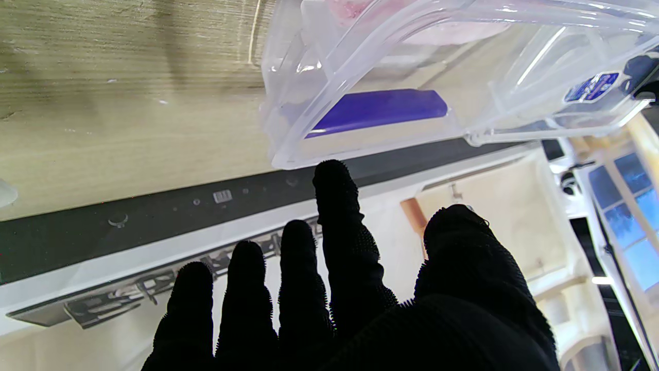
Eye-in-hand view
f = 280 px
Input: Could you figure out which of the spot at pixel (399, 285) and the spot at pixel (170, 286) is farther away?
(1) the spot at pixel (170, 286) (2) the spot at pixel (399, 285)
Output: 2
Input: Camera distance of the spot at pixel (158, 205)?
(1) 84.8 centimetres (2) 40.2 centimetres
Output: 2
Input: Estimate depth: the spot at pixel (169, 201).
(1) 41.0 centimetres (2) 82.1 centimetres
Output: 1
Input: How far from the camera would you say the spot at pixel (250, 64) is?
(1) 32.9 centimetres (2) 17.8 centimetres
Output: 2
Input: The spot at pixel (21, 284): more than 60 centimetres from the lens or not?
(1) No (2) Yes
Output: 1
